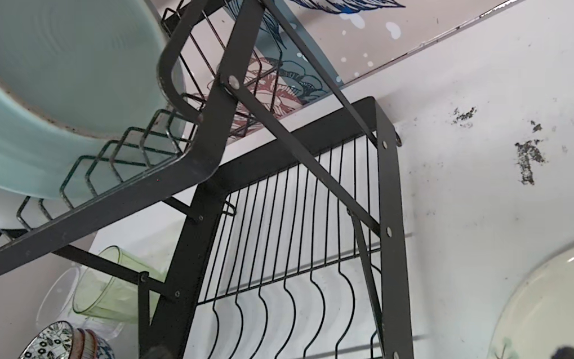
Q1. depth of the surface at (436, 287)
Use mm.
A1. 328 mm.

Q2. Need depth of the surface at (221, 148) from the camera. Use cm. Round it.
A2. 20 cm.

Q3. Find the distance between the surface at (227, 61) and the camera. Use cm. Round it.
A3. 23 cm.

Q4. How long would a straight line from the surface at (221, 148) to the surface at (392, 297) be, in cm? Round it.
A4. 18 cm.

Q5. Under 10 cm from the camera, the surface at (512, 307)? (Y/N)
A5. N.

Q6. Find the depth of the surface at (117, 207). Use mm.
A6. 227 mm.

